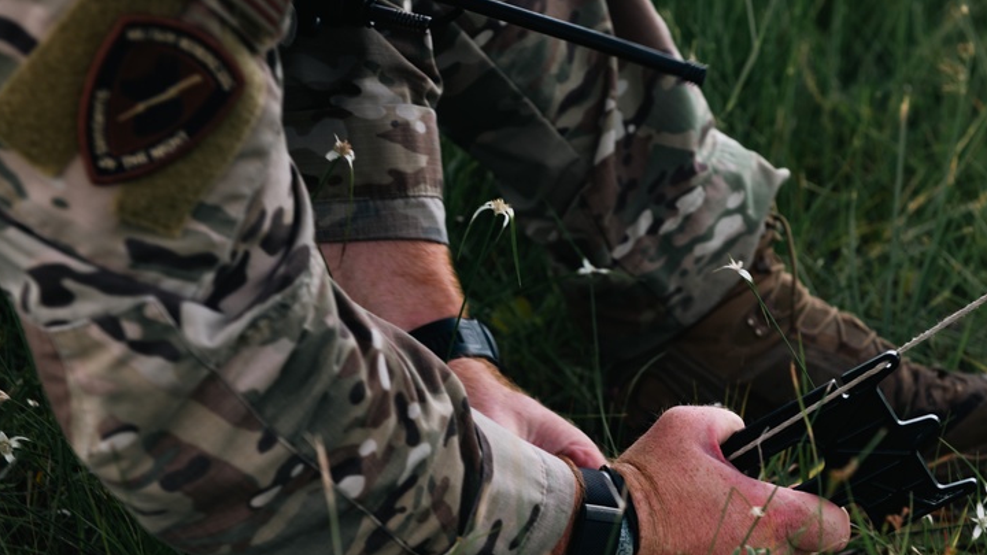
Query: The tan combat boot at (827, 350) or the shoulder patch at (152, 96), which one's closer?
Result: The shoulder patch.
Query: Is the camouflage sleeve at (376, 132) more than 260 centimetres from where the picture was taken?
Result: No.
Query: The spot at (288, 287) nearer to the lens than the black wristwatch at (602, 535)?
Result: Yes.
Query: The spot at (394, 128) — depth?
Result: 108 centimetres.
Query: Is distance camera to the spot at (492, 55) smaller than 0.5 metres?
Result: No.
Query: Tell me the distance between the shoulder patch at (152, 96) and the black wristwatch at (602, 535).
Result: 32 centimetres.
